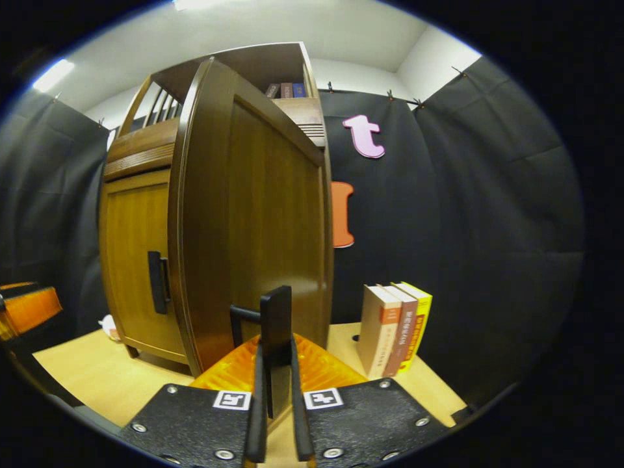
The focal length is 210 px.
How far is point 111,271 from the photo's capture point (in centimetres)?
34.4

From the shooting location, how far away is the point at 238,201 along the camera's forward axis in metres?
0.152

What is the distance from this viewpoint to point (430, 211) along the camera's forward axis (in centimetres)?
91.6

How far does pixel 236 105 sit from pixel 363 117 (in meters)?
1.036

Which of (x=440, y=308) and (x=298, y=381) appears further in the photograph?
(x=440, y=308)

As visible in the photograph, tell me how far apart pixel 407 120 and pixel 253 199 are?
1.235 meters

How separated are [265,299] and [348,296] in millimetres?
856

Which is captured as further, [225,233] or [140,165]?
[140,165]

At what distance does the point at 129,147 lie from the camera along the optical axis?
1.140 ft

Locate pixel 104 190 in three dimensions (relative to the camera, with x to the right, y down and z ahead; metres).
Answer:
(-0.550, -0.147, 0.338)

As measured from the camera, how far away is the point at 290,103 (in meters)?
0.374

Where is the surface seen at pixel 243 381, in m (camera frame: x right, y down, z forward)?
(-0.028, 0.078, 0.069)

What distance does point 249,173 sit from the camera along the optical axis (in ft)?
0.543

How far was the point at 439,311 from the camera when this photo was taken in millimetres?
876

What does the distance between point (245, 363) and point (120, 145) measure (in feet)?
2.219

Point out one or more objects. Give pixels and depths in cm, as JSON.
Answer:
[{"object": "brown wooden shoe cabinet", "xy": [220, 215], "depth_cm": 13.3}]

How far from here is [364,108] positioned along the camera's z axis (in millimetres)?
948

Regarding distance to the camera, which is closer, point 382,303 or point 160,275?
point 160,275
